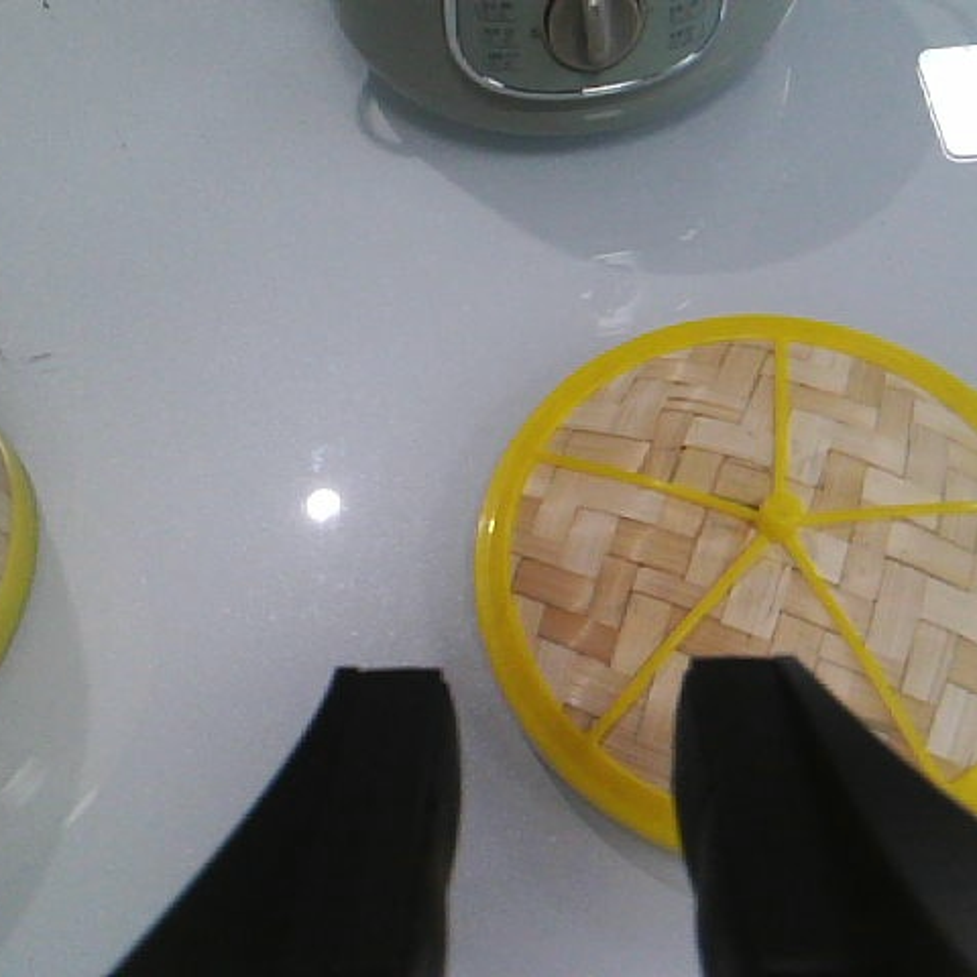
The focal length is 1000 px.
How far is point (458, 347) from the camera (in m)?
0.452
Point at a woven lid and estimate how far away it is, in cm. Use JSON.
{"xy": [752, 483], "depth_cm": 36.4}
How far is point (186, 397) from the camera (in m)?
0.446
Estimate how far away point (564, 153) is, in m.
0.509
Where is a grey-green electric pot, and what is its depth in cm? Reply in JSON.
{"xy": [507, 66], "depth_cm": 44.2}
